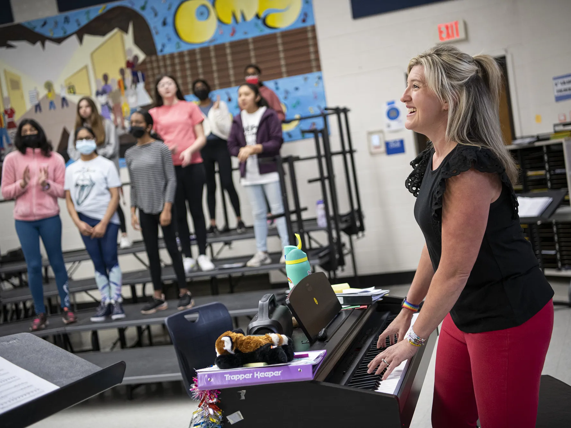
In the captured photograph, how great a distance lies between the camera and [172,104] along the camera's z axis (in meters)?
4.62

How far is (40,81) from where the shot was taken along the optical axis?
6.34m

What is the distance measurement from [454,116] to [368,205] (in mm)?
4482

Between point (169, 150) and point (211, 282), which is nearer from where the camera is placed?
point (169, 150)

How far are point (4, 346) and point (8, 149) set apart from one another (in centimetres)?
586

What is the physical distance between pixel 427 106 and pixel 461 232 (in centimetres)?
33

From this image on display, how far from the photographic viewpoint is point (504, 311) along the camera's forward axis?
4.37ft

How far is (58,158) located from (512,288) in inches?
157

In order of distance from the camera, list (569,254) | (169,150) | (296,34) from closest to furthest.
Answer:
(169,150) < (569,254) < (296,34)

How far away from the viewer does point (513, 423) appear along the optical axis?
4.43 ft

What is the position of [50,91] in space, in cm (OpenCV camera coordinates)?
(-274, -142, 631)

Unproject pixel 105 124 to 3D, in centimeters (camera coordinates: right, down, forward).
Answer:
(-186, -92, 561)

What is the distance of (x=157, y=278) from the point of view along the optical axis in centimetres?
424

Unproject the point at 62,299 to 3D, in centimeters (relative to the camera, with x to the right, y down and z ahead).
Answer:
(-180, 69, 437)

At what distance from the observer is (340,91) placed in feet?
18.7

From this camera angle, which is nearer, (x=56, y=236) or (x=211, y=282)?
(x=56, y=236)

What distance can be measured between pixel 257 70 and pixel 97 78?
78.9 inches

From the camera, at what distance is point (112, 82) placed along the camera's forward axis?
6156mm

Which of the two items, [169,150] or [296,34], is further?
[296,34]

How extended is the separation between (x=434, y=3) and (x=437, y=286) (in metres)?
4.68

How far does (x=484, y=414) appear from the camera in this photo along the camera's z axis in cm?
138

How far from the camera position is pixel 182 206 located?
14.8 ft

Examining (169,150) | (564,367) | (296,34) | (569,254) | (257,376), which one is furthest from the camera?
(296,34)
